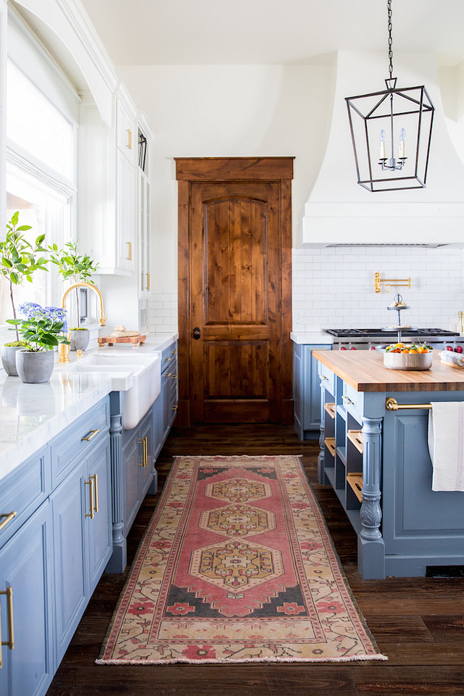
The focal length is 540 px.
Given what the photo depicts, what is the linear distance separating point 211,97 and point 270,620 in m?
4.75

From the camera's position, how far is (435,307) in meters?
5.45

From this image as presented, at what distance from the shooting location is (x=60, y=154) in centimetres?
376

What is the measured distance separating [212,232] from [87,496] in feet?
12.6

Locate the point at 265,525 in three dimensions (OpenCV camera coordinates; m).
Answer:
(0.19, 1.00, 3.05)

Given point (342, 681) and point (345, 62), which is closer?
point (342, 681)

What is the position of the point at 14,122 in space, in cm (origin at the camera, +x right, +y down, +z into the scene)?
(-120, -124, 297)

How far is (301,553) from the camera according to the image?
107 inches

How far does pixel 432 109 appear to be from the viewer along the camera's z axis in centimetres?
279

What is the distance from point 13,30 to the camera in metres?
2.85

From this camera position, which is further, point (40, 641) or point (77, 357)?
point (77, 357)

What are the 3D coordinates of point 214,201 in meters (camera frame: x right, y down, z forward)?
(-0.17, -1.47, 5.42)

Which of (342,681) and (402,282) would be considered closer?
(342,681)

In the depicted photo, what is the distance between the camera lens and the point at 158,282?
17.9ft

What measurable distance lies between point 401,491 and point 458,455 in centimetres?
30

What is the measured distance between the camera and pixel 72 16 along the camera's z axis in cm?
307

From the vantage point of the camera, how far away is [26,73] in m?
3.02

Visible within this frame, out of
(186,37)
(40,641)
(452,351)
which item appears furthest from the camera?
(186,37)

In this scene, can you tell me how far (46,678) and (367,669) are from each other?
3.42 ft

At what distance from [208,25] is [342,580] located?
4.27 metres

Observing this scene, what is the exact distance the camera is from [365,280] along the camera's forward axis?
5426mm

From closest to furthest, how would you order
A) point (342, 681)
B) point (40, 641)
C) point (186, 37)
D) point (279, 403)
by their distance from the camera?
point (40, 641), point (342, 681), point (186, 37), point (279, 403)

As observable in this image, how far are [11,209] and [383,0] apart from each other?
3106mm
